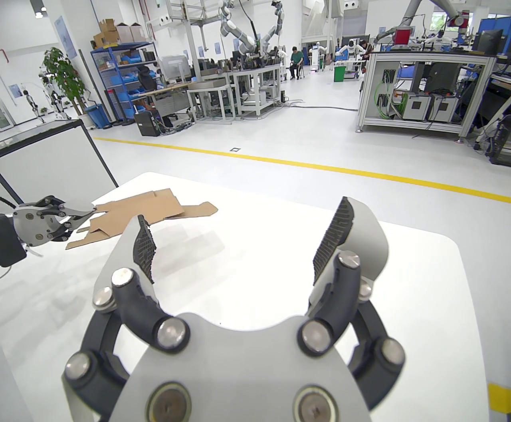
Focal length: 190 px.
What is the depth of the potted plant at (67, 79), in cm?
359.4
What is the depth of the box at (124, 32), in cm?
377.3
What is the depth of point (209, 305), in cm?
33.0
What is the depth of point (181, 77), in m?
3.570
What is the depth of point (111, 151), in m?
3.219
